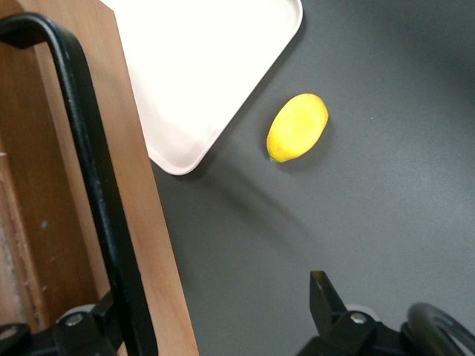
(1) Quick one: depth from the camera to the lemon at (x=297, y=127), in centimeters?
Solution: 31.5 centimeters
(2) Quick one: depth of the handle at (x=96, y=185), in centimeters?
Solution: 10.8 centimeters
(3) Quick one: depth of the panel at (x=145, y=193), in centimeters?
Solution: 18.9 centimeters
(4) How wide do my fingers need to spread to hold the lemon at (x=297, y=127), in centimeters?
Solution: 5.5 centimeters
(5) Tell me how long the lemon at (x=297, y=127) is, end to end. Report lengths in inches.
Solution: 3.4 inches
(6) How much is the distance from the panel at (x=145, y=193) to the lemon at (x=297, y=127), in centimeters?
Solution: 18.9 centimeters
